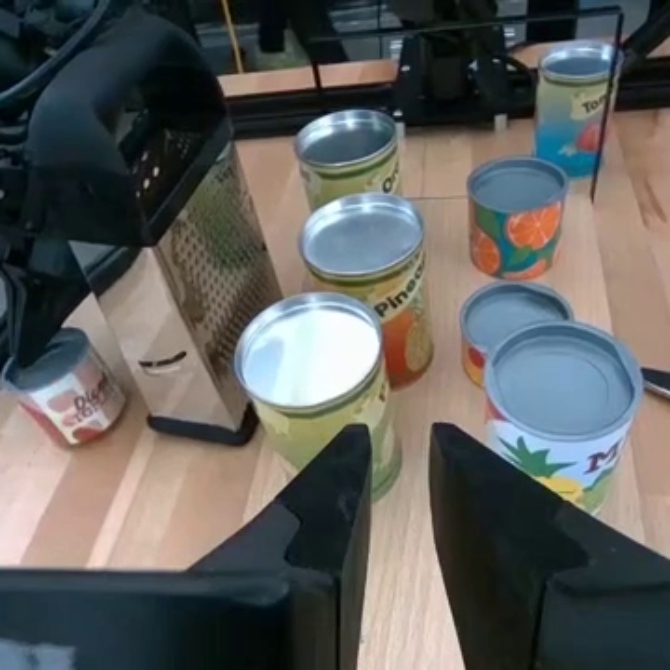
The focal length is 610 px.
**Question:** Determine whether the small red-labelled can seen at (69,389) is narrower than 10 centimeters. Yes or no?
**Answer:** Yes.

